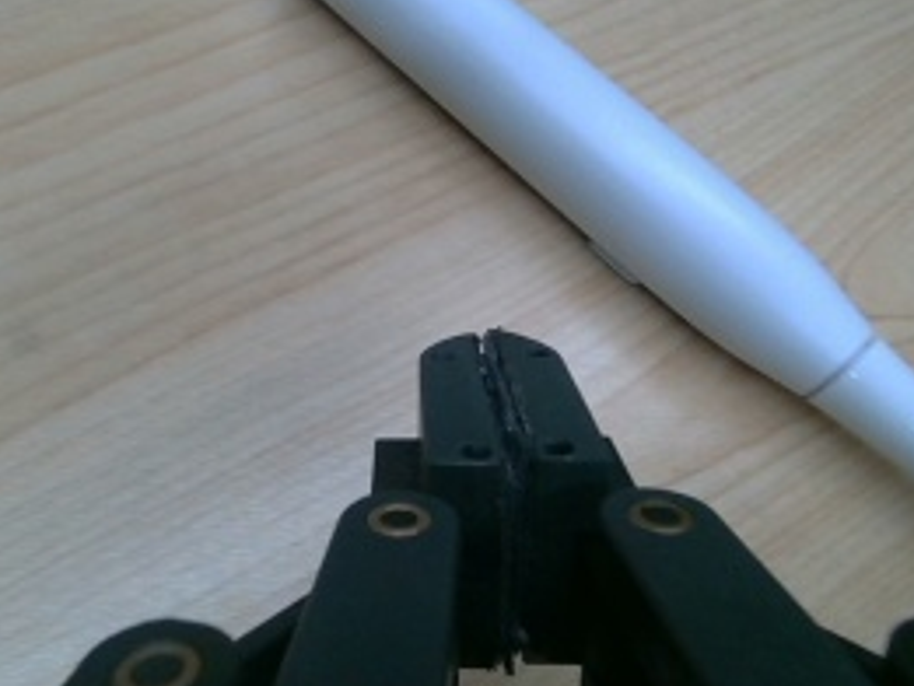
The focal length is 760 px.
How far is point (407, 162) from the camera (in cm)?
16.2
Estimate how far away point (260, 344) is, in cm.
14.1
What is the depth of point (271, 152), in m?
0.161
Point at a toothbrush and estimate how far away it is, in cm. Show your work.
Location: (639, 197)
Edges: (684, 316), (769, 214)
Span in the image = √((769 - 684)² + (316 - 214)²) = 133 px
Physical span ≈ 2.3 cm
Distance from the camera = focal length · physical span / span in the image = 760 · 2.3 / 133 = 13.1 cm
